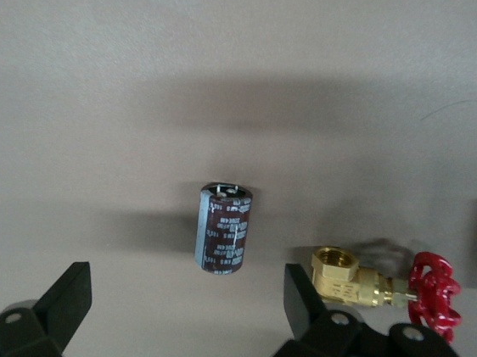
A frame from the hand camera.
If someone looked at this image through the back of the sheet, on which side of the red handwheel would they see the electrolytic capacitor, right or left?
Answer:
right
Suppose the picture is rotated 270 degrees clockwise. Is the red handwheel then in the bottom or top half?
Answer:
top
